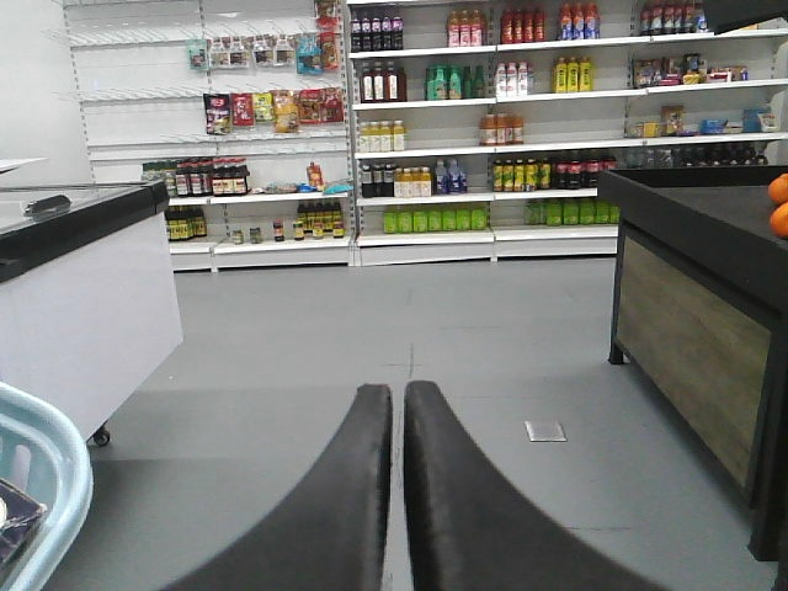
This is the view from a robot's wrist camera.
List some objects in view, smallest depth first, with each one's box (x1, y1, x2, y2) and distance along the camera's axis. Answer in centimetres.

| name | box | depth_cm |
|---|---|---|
| light blue plastic basket | [0, 383, 92, 591] | 29.4 |
| white checkout counter | [0, 183, 182, 444] | 140.2 |
| black produce stand | [600, 166, 788, 560] | 159.5 |
| yellow bottle | [566, 57, 580, 92] | 370.6 |
| yellow bottle | [553, 58, 568, 94] | 371.7 |
| yellow bottle | [579, 57, 593, 91] | 372.7 |
| yellow bottle | [392, 119, 406, 151] | 375.4 |
| white store shelf | [356, 192, 494, 208] | 383.9 |
| green jar | [427, 209, 442, 231] | 399.9 |
| black packaged item | [203, 94, 233, 135] | 400.0 |
| green jar | [442, 208, 457, 231] | 400.2 |
| green jar | [456, 208, 472, 231] | 400.3 |
| green jar | [383, 211, 398, 234] | 400.5 |
| green jar | [412, 211, 428, 233] | 401.1 |

